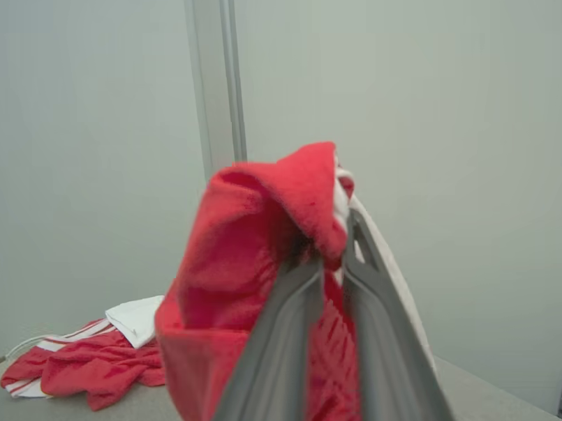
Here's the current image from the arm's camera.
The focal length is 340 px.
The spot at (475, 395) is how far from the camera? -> 14.3 inches
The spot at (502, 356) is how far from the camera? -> 24.3 inches
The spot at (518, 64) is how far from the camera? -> 19.0 inches
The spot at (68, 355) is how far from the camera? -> 17.4 inches
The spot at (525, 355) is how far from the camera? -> 23.0 inches
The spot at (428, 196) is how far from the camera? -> 25.1 inches
